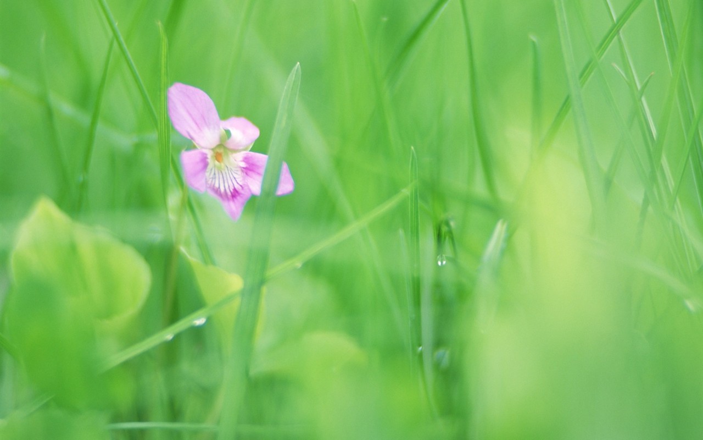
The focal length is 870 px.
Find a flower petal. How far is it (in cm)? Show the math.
Position in the image: (194, 115)
Endpoints: (173, 84), (215, 146)
Apparent span = √((215 - 173)² + (146 - 84)²) = 75 px
Real span ≈ 1.1 cm
Distance = focal length × real span / apparent span = 870 × 1.1 / 75 = 12.8 cm
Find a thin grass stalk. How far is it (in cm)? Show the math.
Position in the image: (93, 132)
Endpoints: (76, 210), (111, 39)
Apparent span = √((111 - 76)² + (210 - 39)²) = 175 px
Real span ≈ 2.8 cm
Distance = focal length × real span / apparent span = 870 × 2.8 / 175 = 13.9 cm
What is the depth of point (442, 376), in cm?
12.3
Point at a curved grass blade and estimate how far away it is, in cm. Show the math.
Position in the image: (270, 275)
Endpoints: (103, 368), (409, 193)
Apparent span = √((409 - 103)² + (368 - 193)²) = 353 px
Real span ≈ 4.8 cm
Distance = focal length × real span / apparent span = 870 × 4.8 / 353 = 11.8 cm
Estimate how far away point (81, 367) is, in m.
0.110
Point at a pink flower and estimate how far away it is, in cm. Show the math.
Position in the image: (220, 151)
Endpoints: (171, 87), (255, 195)
Apparent span = √((255 - 171)² + (195 - 87)²) = 137 px
Real span ≈ 2.1 cm
Distance = focal length × real span / apparent span = 870 × 2.1 / 137 = 13.3 cm
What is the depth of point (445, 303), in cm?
13.9
